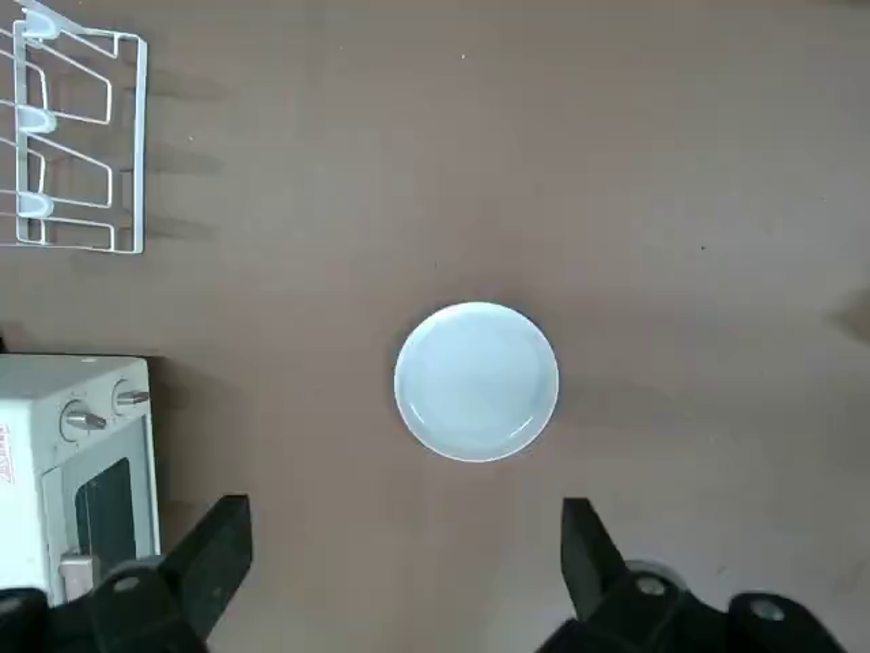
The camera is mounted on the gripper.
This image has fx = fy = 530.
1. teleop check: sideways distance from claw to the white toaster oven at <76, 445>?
About 0.318 m left.
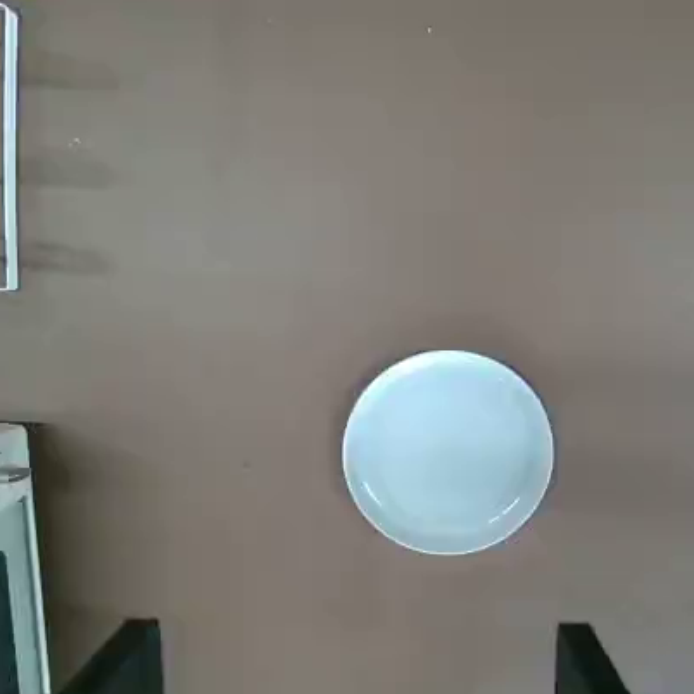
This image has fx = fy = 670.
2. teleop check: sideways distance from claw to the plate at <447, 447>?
About 0.045 m right.
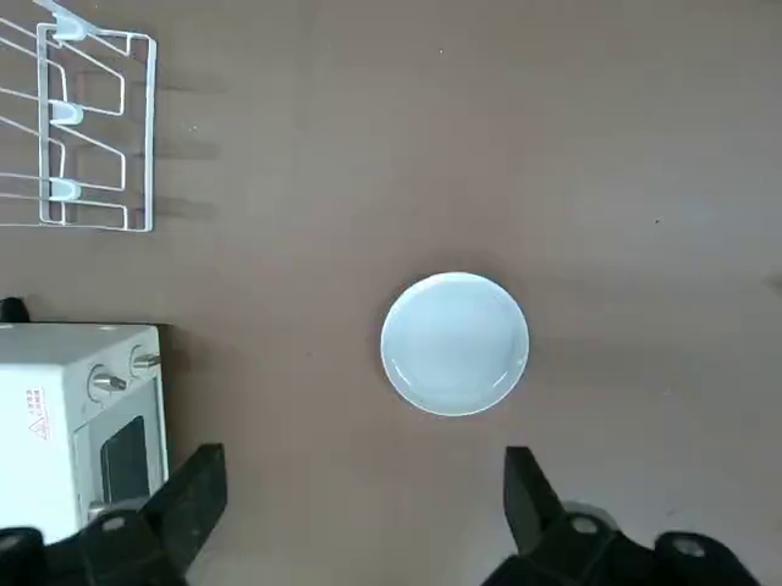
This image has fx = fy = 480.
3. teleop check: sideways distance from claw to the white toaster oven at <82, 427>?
About 0.286 m left.
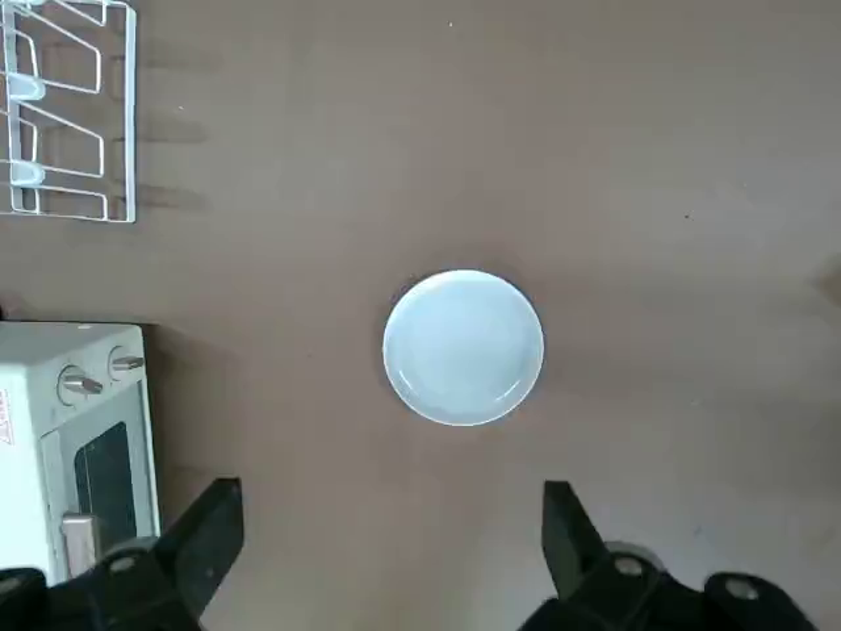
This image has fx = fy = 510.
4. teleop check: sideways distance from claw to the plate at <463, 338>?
About 0.048 m right.
